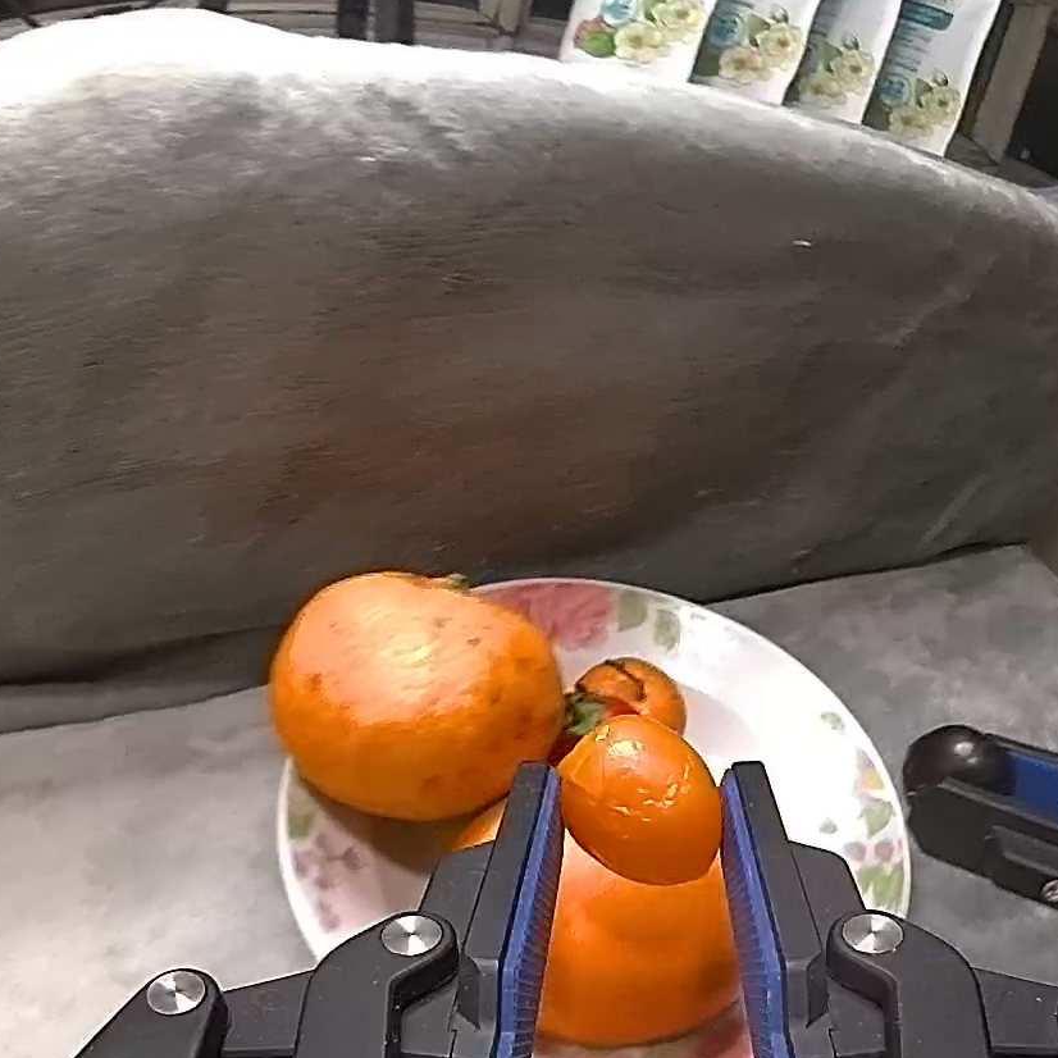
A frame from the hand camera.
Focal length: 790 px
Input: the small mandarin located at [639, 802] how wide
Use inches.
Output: 1.1 in wide.
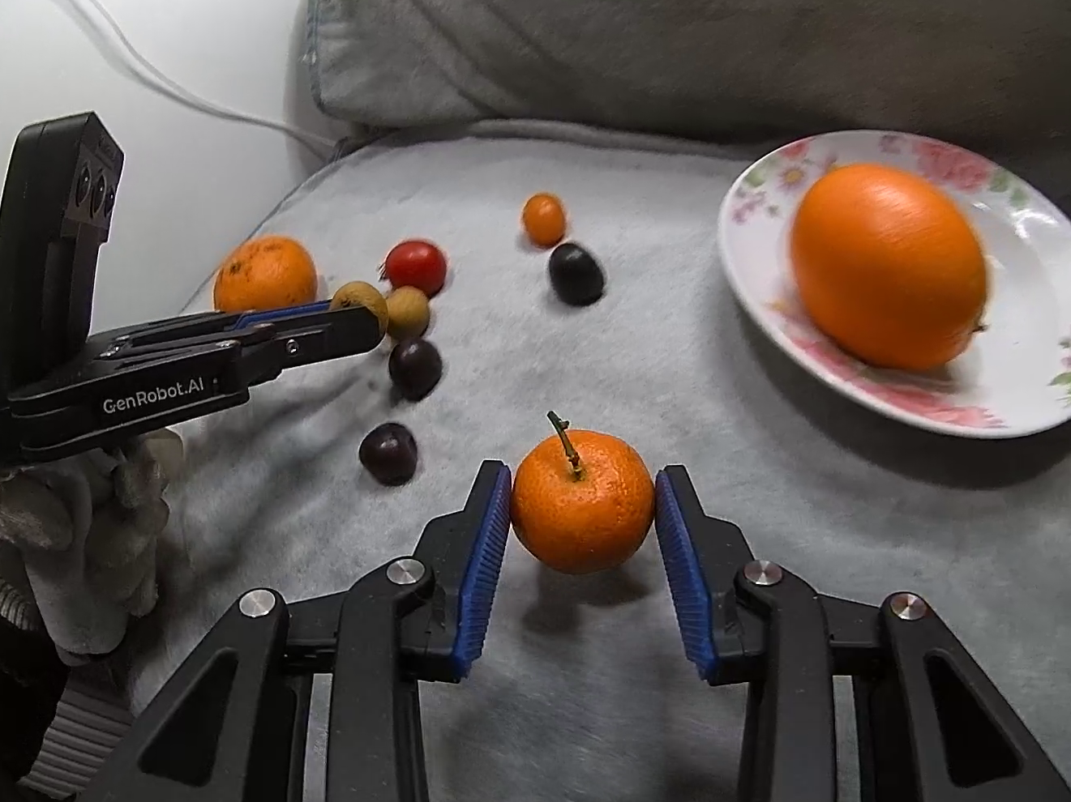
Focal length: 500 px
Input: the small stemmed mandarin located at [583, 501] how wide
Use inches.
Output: 1.4 in wide.
